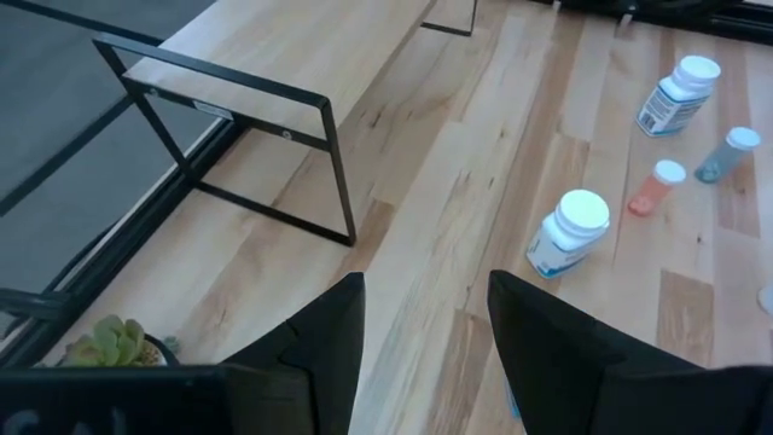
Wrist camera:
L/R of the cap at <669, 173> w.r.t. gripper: right
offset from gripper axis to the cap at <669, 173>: right 25.1cm; down 2.6cm
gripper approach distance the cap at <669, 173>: 26.2cm
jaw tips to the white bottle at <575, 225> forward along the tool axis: 19.6cm
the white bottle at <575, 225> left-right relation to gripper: right
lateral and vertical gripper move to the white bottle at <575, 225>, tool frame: right 13.7cm; down 5.4cm
